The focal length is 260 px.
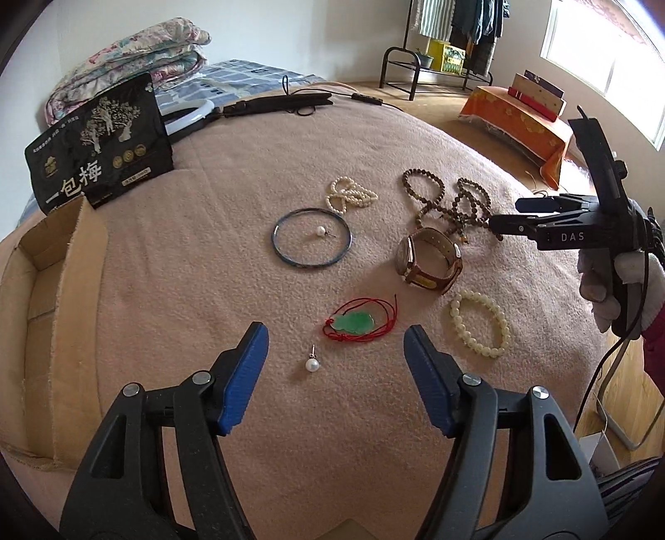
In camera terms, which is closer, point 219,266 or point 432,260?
point 219,266

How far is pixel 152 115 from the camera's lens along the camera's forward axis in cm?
23.1

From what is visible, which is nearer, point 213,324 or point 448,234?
point 213,324

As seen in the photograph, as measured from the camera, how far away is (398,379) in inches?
6.19

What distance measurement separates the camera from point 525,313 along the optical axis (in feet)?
0.628

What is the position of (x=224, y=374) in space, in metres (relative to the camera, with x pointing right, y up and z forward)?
(-0.037, -0.039, 0.076)

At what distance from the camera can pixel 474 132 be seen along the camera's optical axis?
4.224 ft

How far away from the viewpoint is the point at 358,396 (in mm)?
150

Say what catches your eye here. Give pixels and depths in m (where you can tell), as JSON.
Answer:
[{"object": "pearl earring", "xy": [310, 363], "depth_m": 0.158}, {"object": "open cardboard box", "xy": [45, 290]}, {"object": "pink blanket", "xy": [174, 257], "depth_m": 0.204}, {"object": "cream bead bracelet", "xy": [480, 324]}, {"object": "thin blue bangle", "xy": [311, 241]}, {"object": "red-strapped watch", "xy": [428, 261], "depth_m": 0.220}]

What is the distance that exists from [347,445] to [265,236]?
18.1cm

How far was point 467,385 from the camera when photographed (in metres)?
0.069

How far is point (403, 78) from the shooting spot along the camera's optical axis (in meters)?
1.817

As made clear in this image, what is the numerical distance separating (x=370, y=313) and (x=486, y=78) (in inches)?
124.56

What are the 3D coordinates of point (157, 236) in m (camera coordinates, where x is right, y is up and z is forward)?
(-0.180, 0.025, 0.217)

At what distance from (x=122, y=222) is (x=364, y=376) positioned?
31.0 cm

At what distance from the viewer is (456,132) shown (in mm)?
1231

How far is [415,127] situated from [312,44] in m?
1.581

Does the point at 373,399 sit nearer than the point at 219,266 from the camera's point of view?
Yes
